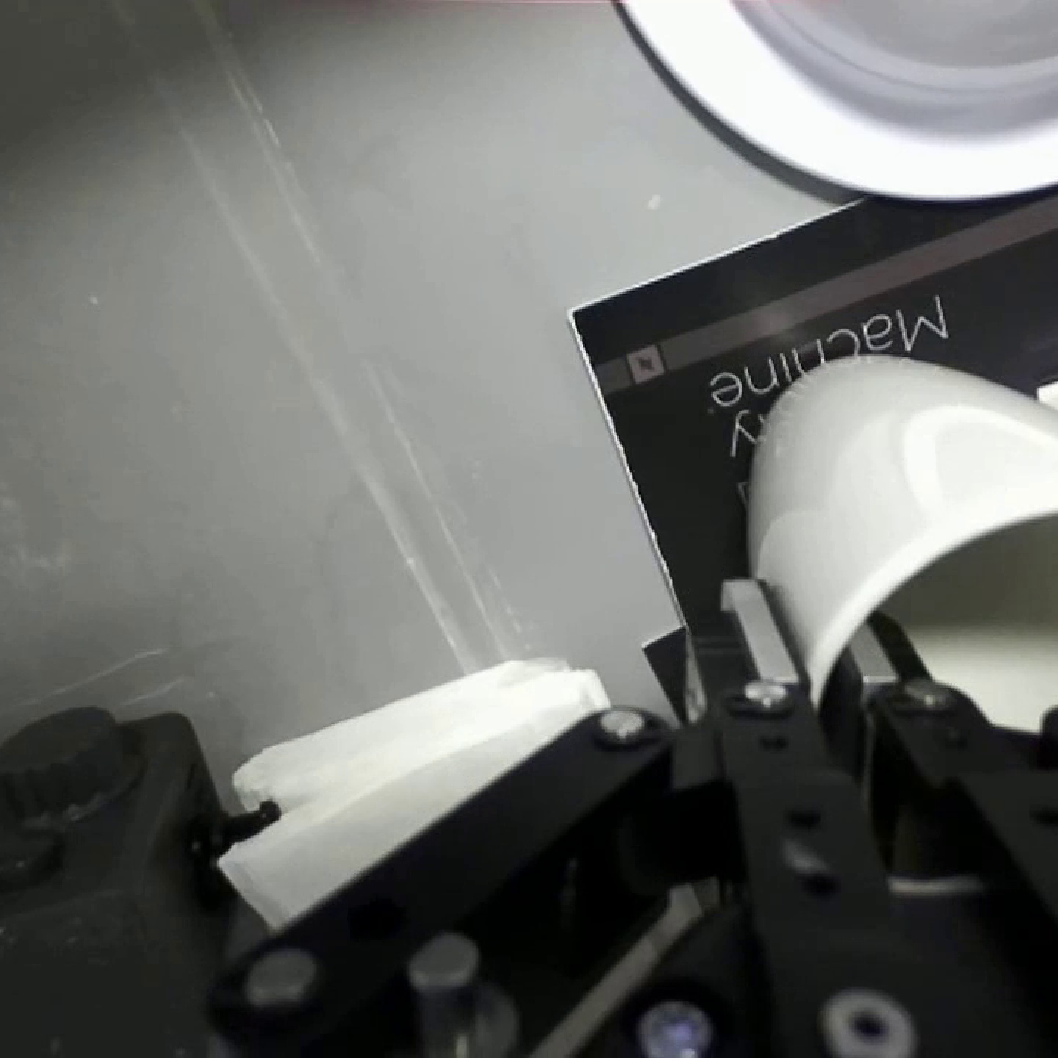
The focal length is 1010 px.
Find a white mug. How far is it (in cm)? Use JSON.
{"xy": [914, 456], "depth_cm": 16.5}
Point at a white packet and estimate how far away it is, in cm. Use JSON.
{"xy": [428, 772], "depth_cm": 23.6}
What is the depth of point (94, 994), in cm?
19.8
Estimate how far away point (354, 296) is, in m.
0.221
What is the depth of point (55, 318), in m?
0.221
